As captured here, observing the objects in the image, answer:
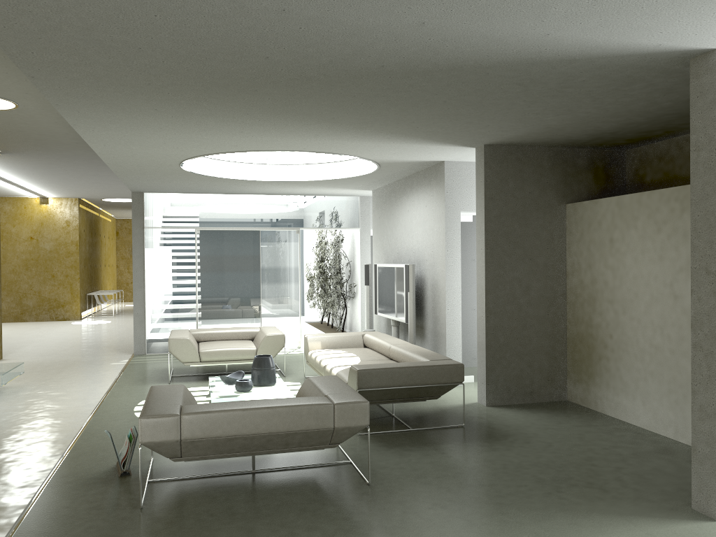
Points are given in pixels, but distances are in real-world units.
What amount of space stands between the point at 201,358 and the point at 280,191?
140 inches

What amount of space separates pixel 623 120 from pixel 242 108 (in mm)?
3224

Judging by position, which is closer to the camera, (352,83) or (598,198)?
(352,83)

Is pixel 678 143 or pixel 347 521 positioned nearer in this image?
pixel 347 521

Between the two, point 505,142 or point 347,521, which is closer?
point 347,521

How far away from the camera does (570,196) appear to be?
6636 mm

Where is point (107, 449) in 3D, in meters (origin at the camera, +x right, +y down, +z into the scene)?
(-2.05, 1.48, 5.07)

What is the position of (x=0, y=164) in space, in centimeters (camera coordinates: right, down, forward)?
(-636, -185, 1103)

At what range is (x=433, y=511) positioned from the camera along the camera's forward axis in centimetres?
374

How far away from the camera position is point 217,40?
332 cm

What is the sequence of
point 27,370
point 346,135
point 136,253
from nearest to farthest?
point 346,135
point 27,370
point 136,253

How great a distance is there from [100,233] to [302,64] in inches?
730

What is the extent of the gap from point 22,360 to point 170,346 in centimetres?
363

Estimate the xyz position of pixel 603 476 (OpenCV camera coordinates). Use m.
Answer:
(1.70, 1.45, 4.31)

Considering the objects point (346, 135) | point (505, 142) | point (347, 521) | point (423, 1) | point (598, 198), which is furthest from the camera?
point (598, 198)

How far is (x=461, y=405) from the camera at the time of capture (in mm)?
6475

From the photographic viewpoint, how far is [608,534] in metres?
3.40

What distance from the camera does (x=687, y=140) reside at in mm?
5948

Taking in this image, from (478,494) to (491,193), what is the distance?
334 cm

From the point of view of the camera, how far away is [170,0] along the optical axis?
2.80 m

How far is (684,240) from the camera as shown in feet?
16.5

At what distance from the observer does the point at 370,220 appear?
446 inches

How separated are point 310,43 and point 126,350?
28.7 ft
